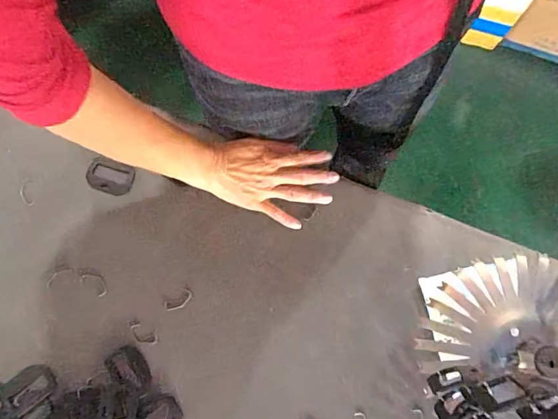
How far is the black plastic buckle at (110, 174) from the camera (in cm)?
57.2
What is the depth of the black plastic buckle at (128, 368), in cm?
51.7
